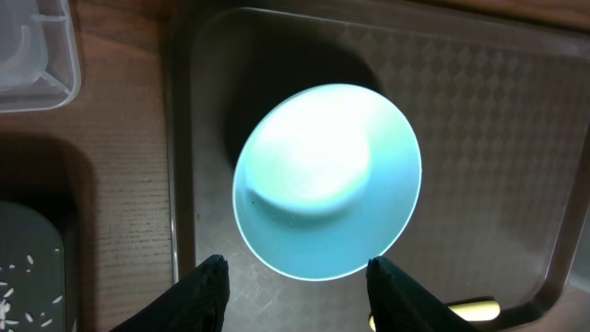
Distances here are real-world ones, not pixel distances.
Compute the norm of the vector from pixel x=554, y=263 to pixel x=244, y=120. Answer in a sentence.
The direct distance between pixel x=554, y=263 and pixel x=244, y=120 works out to 38.1 centimetres.
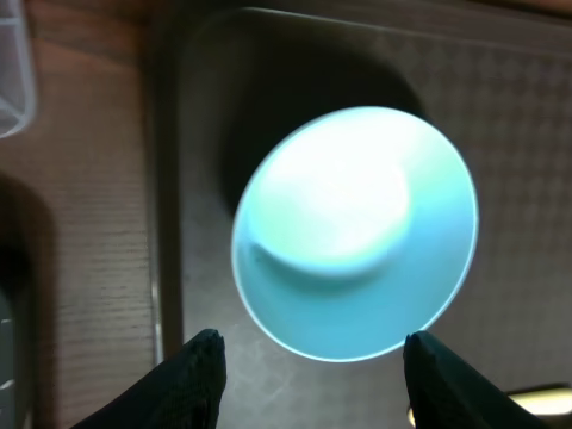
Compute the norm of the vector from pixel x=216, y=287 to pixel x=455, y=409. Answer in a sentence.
The direct distance between pixel x=216, y=287 and pixel x=455, y=409 works out to 16.2 centimetres.
